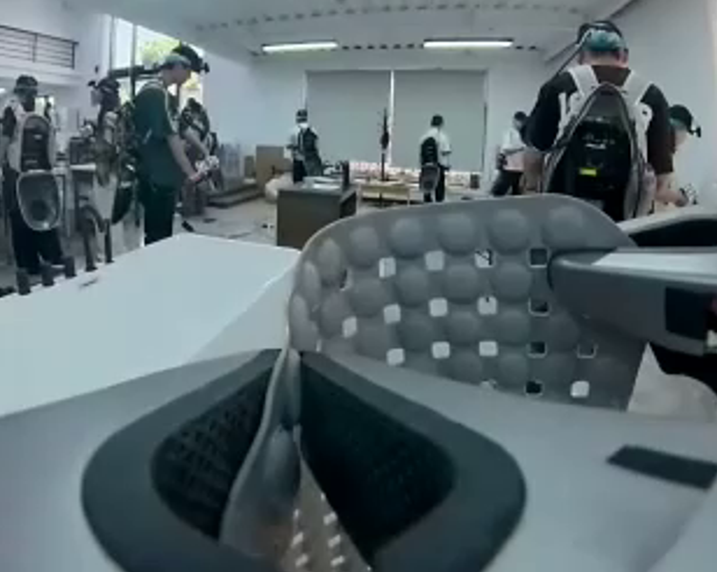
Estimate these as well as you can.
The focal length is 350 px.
> Which of the spot at pixel (185, 5) and the spot at pixel (408, 56) is at the front, depth-wise?
the spot at pixel (185, 5)
> Judge whether the spot at pixel (429, 29) lies more than 7m away from the camera. Yes or no?
no
> Find the real distance, not the image one, between the spot at pixel (185, 5) and the spot at pixel (29, 301). Use m.
approximately 4.24m
> Find the depth of the spot at pixel (29, 301). Use m.
approximately 0.89m
> Looking at this photo, what's the depth of the spot at pixel (515, 31)? Use m.
approximately 3.90m
> How distant is the spot at pixel (147, 154) from the spot at pixel (429, 29)? Use m.
approximately 4.18m
> Estimate, in the real 3D scene, the distance from the spot at pixel (515, 31) to the spot at pixel (43, 194). Use m.
approximately 5.77m
